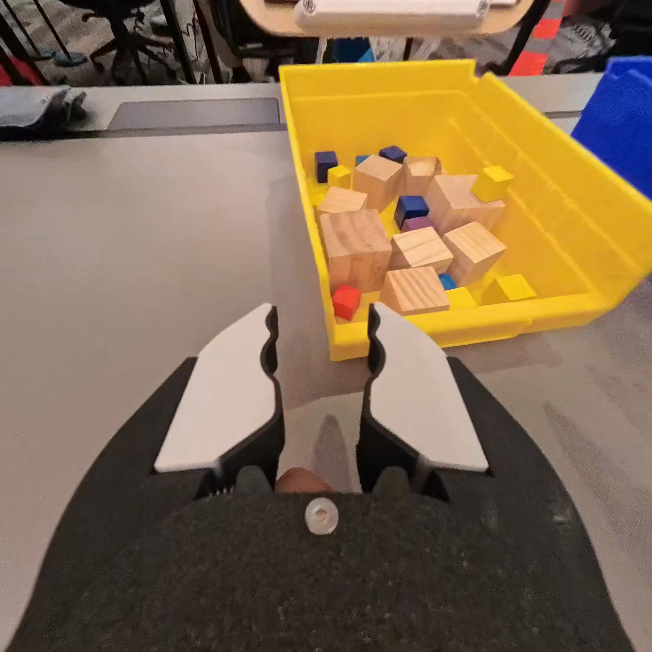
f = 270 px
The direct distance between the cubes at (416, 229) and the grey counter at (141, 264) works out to 26 cm.
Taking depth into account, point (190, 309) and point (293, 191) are 20 cm apart.
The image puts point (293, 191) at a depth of 34 cm.
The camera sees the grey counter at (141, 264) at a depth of 27 cm.
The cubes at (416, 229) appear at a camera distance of 24 cm.
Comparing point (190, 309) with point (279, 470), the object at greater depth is point (190, 309).
